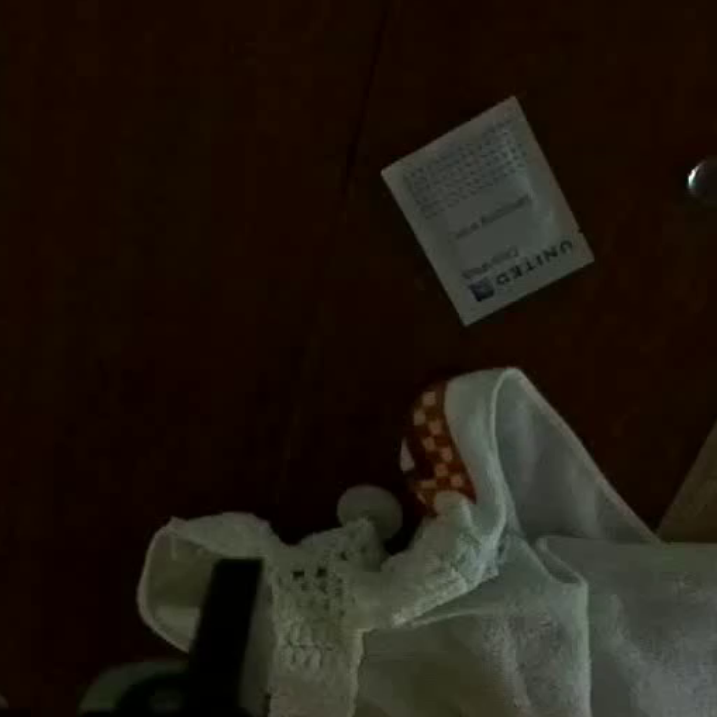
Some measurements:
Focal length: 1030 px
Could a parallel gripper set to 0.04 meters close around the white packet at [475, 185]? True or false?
False.
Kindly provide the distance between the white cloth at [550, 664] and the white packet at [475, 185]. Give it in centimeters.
22 centimeters.
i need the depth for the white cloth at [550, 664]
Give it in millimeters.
490 millimeters.
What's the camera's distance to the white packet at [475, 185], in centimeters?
45 centimeters.
